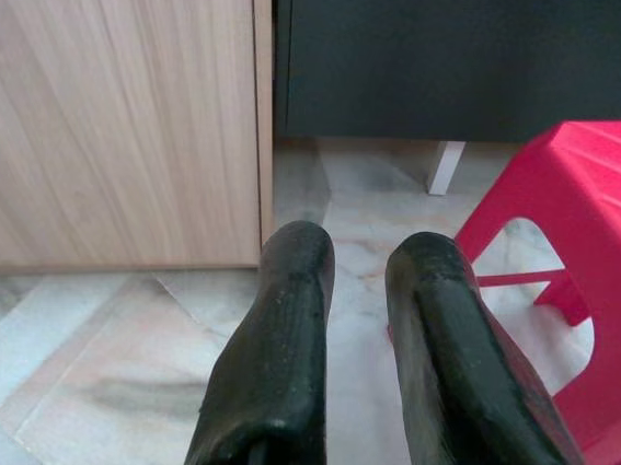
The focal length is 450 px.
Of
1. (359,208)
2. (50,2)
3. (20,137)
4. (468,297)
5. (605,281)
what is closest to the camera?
(468,297)

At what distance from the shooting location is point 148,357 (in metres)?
0.71

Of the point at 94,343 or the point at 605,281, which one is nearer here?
the point at 605,281

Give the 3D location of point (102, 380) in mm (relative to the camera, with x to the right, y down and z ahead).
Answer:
(-314, 224, 680)

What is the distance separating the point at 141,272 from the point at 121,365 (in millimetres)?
178

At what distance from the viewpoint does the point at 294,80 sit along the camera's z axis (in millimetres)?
651

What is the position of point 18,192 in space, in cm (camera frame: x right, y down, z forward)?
(-37.0, -5.1, 57.6)

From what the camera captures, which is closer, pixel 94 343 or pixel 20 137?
pixel 20 137

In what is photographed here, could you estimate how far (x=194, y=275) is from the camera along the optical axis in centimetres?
81.7

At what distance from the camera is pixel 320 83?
0.66 meters

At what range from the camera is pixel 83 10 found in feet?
1.34

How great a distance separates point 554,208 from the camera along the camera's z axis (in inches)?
15.20

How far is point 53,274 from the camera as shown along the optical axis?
79.7 cm

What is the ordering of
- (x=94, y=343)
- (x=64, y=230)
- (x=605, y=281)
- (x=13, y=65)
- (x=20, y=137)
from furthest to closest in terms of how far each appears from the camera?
(x=94, y=343)
(x=64, y=230)
(x=20, y=137)
(x=13, y=65)
(x=605, y=281)

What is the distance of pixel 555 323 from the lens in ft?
2.57

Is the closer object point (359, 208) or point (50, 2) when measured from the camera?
point (50, 2)

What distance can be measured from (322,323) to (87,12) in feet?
1.47

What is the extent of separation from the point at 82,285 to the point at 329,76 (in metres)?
0.55

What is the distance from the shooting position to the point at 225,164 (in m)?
0.56

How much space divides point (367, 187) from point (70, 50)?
68.0 centimetres

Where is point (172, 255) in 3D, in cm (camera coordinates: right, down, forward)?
(-21.3, 3.6, 69.7)

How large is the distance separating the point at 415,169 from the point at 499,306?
1.338 feet

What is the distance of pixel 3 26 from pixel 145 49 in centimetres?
12.1
